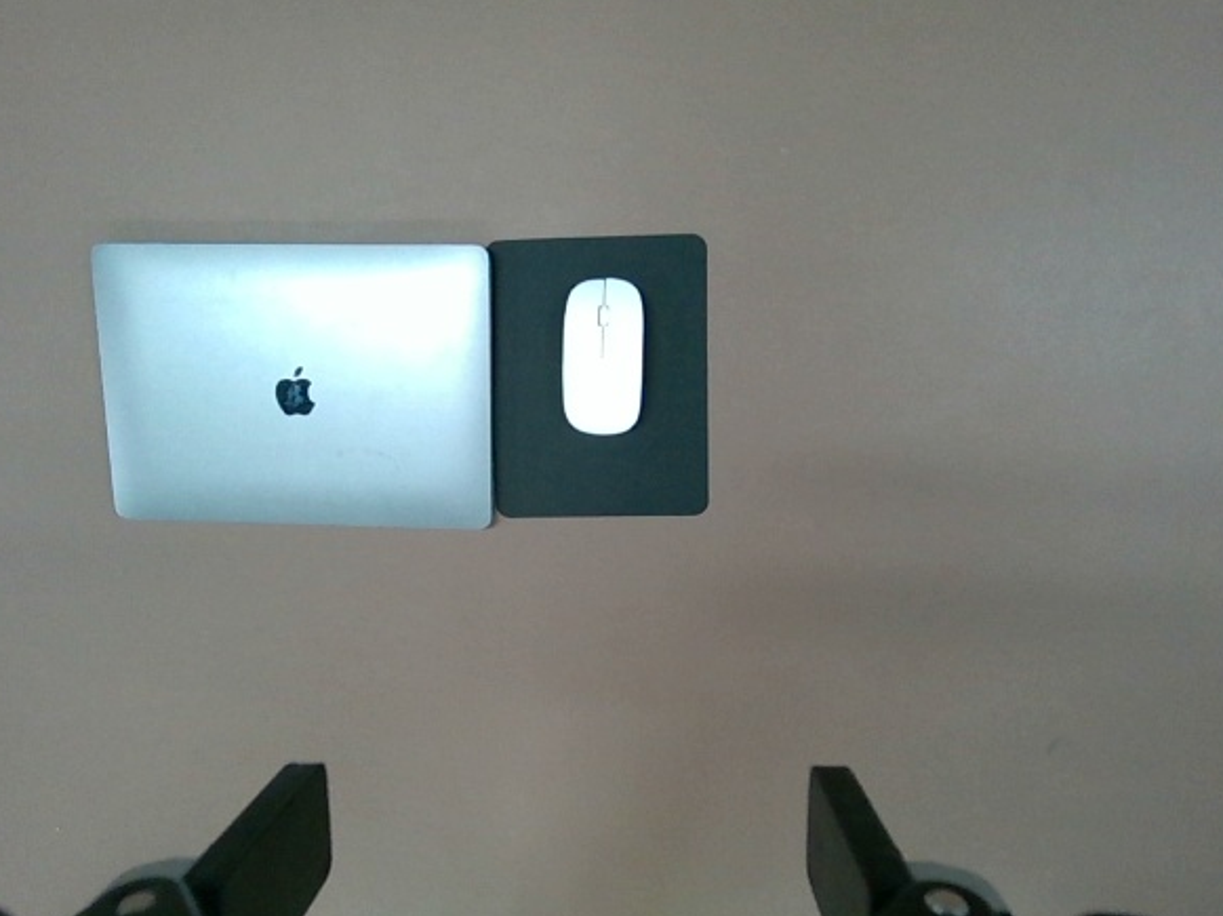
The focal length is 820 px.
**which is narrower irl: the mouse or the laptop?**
the mouse

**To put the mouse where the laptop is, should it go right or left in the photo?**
left

